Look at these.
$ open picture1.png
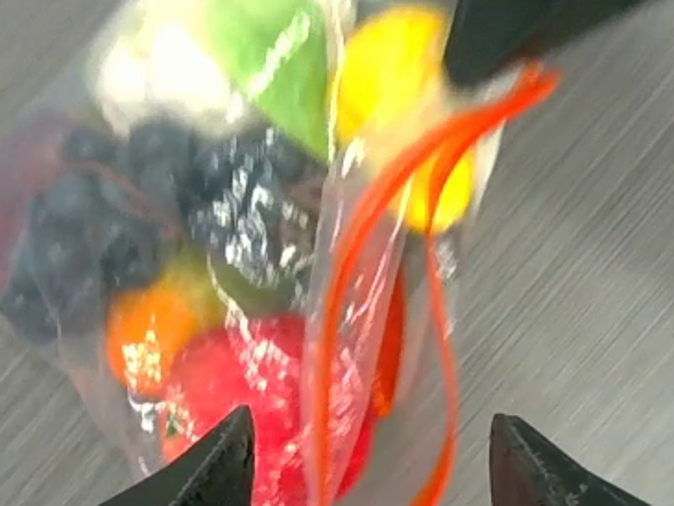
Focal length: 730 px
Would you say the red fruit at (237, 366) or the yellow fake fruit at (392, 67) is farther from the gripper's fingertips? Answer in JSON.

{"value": "yellow fake fruit"}

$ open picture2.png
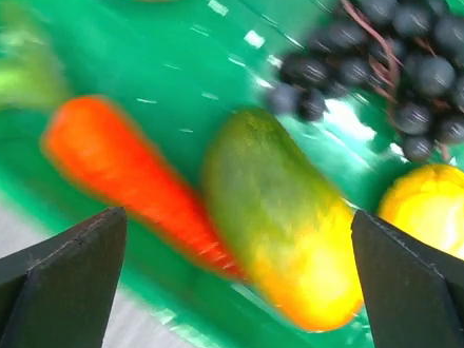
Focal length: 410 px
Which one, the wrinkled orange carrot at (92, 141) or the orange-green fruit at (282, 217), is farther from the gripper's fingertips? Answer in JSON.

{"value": "wrinkled orange carrot"}

